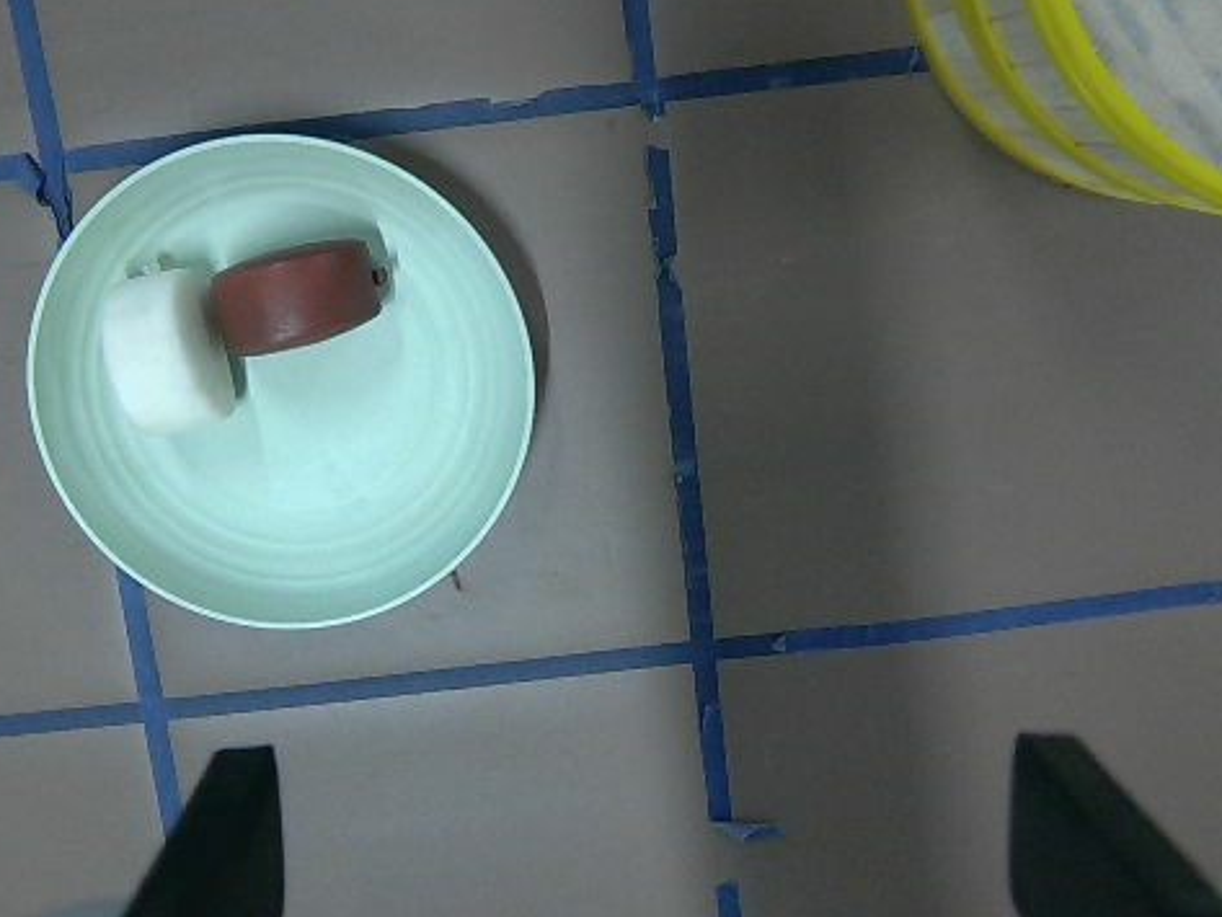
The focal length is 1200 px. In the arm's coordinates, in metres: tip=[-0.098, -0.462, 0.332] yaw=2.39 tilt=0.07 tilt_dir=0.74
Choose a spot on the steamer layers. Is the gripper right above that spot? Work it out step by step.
Steamer layers: at (995, 32)
Where the gripper would land: (578, 343)
Offset right in the image ≈ 0.136 m
Offset up in the image ≈ 0.117 m
Image right, in the arm's axes = (cos(yaw), sin(yaw)) = (cos(2.39), sin(2.39)) = (-0.731, 0.683)
Image up, in the arm's axes = (-sin(yaw), cos(yaw)) = (-0.683, -0.731)
Move = offset right · image right + offset up · image up = 0.136 · (-0.731, 0.683) + 0.117 · (-0.683, -0.731) = (-0.179, 0.007) m
Goal = tip + move = (-0.098, -0.462) + (-0.179, 0.007) = (-0.277, -0.455) m
Length of the move = √((-0.179)² + 0.007²) = 0.179 m
Lined up (within 0.02 m)? 0.179 ≥ 0.02, so no
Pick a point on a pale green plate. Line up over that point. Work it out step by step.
Pale green plate: at (342, 510)
Where the gripper would land: (578, 343)
Offset right in the image ≈ -0.101 m
Offset up in the image ≈ -0.069 m
Image right, in the arm's axes = (cos(yaw), sin(yaw)) = (cos(2.39), sin(2.39)) = (-0.731, 0.683)
Image up, in the arm's axes = (-sin(yaw), cos(yaw)) = (-0.683, -0.731)
Move = offset right · image right + offset up · image up = -0.101 · (-0.731, 0.683) + (-0.069) · (-0.683, -0.731) = (0.121, -0.019) m
Goal = tip + move = (-0.098, -0.462) + (0.121, -0.019) = (0.023, -0.481) m
Length of the move = √(0.121² + (-0.019)²) = 0.122 m
Lined up to begin with (within 0.02 m)? 0.122 ≥ 0.02, so no
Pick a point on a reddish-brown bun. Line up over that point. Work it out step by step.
Reddish-brown bun: at (295, 295)
Where the gripper would land: (578, 343)
Offset right in the image ≈ -0.107 m
Offset up in the image ≈ 0.028 m
Image right, in the arm's axes = (cos(yaw), sin(yaw)) = (cos(2.39), sin(2.39)) = (-0.731, 0.683)
Image up, in the arm's axes = (-sin(yaw), cos(yaw)) = (-0.683, -0.731)
Move = offset right · image right + offset up · image up = -0.107 · (-0.731, 0.683) + 0.028 · (-0.683, -0.731) = (0.059, -0.094) m
Goal = tip + move = (-0.098, -0.462) + (0.059, -0.094) = (-0.039, -0.556) m
Length of the move = √(0.059² + (-0.094)²) = 0.111 m
Lined up to begin with (within 0.02 m)? 0.111 ≥ 0.02, so no
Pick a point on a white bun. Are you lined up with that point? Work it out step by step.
White bun: at (166, 355)
Where the gripper would land: (578, 343)
Offset right in the image ≈ -0.158 m
Offset up in the image ≈ 0.005 m
Image right, in the arm's axes = (cos(yaw), sin(yaw)) = (cos(2.39), sin(2.39)) = (-0.731, 0.683)
Image up, in the arm's axes = (-sin(yaw), cos(yaw)) = (-0.683, -0.731)
Move = offset right · image right + offset up · image up = -0.158 · (-0.731, 0.683) + 0.005 · (-0.683, -0.731) = (0.112, -0.112) m
Goal = tip + move = (-0.098, -0.462) + (0.112, -0.112) = (0.014, -0.574) m
Length of the move = √(0.112² + (-0.112)²) = 0.158 m
Lined up (within 0.02 m)? 0.158 ≥ 0.02, so no
